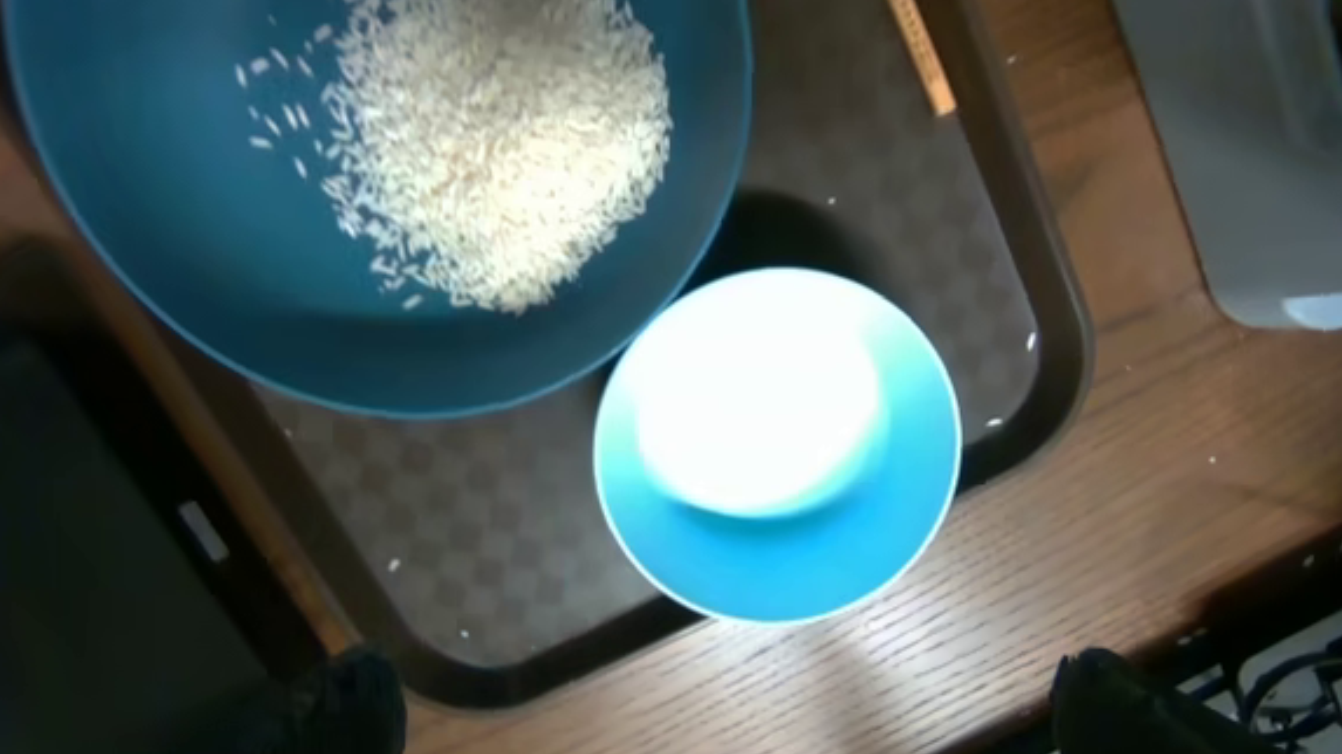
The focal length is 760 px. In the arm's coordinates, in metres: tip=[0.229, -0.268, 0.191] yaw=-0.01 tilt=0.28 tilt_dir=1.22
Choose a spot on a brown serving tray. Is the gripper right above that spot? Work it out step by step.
Brown serving tray: pixel (439, 511)
Spot straight below the gripper: (675, 414)
Gap right in the image ≈ -0.089 m
Gap up in the image ≈ -0.039 m
Image right, in the arm's axes = (cos(yaw), sin(yaw)) = (cos(-0.01), sin(-0.01)) = (1.000, -0.010)
Image up, in the arm's axes = (-sin(yaw), cos(yaw)) = (0.010, 1.000)
Move = gap right · image right + gap up · image up = -0.089 · (1.000, -0.010) + (-0.039) · (0.010, 1.000) = (-0.089, -0.038) m
Target = tip + move = (0.229, -0.268) + (-0.089, -0.038) = (0.140, -0.306) m
Length of the move = √((-0.089)² + (-0.038)²) = 0.097 m
Lined up (within 0.02 m)? 0.097 ≥ 0.02, so no
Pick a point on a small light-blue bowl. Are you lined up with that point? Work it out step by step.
Small light-blue bowl: pixel (783, 570)
Spot straight below the gripper: (675, 414)
Gap right in the image ≈ 0.040 m
Gap up in the image ≈ -0.055 m
Image right, in the arm's axes = (cos(yaw), sin(yaw)) = (cos(-0.01), sin(-0.01)) = (1.000, -0.010)
Image up, in the arm's axes = (-sin(yaw), cos(yaw)) = (0.010, 1.000)
Move = gap right · image right + gap up · image up = 0.040 · (1.000, -0.010) + (-0.055) · (0.010, 1.000) = (0.039, -0.055) m
Target = tip + move = (0.229, -0.268) + (0.039, -0.055) = (0.268, -0.323) m
Length of the move = √(0.039² + (-0.055)²) = 0.067 m
Lined up (within 0.02 m)? 0.067 ≥ 0.02, so no
